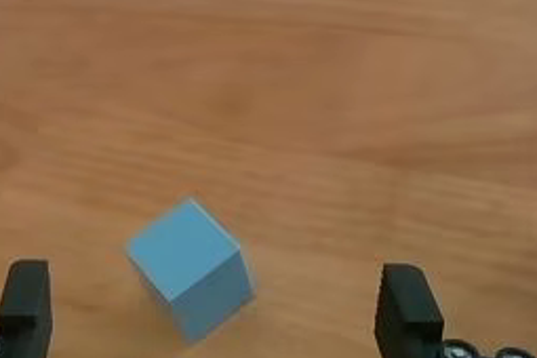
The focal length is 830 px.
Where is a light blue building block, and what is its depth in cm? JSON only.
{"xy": [188, 260], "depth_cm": 27.8}
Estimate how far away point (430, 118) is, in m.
0.34
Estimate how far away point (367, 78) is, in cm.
36.0
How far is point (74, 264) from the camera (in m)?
0.33
